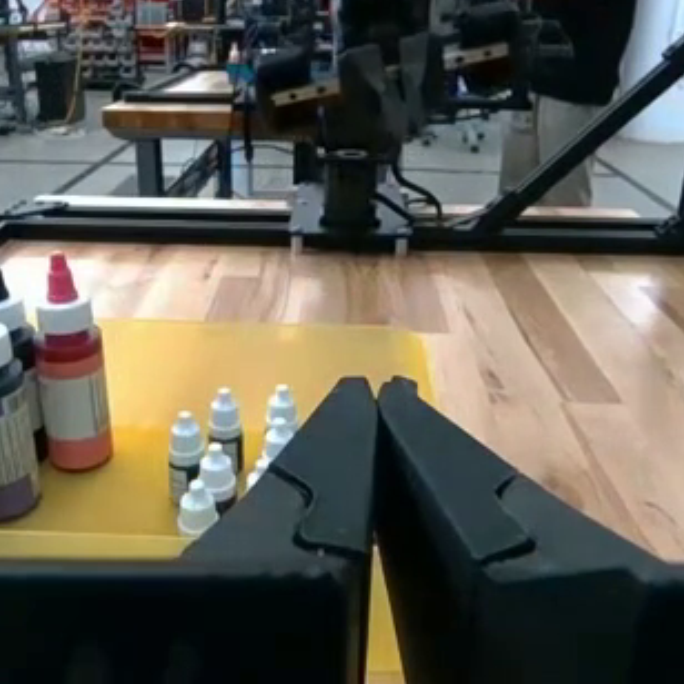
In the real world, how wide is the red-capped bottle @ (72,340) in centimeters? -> 3.3 cm.
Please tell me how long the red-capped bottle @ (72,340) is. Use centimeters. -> 11.6 cm.
